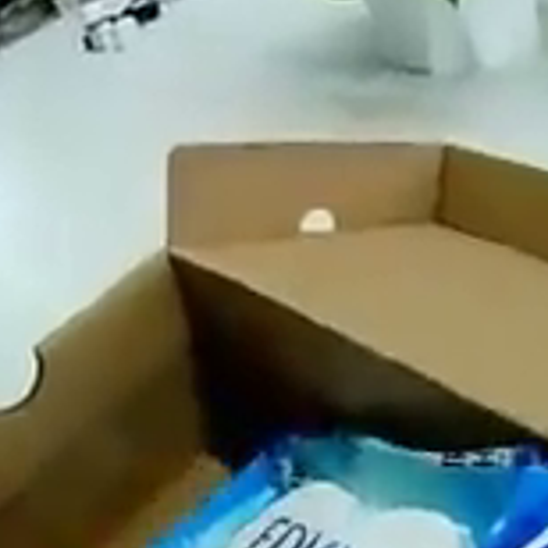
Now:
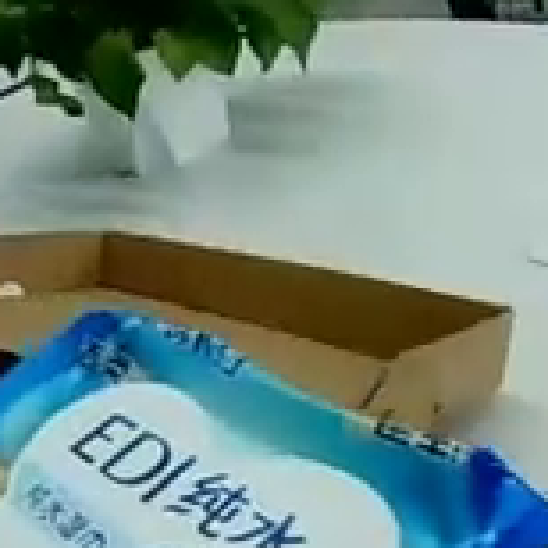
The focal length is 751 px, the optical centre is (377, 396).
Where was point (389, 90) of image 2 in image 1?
out of view
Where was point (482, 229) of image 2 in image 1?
out of view
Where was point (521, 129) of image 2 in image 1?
out of view
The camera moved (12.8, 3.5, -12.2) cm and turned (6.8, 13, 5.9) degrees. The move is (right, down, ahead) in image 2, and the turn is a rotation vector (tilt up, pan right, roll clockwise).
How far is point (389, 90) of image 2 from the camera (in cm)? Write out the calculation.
Same point in image 1: out of view, so can't triangulate
Depth by eye ≈ 77.0 cm
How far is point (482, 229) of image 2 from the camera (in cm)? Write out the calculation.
Same point in image 1: out of view, so can't triangulate
Depth by eye ≈ 50.3 cm
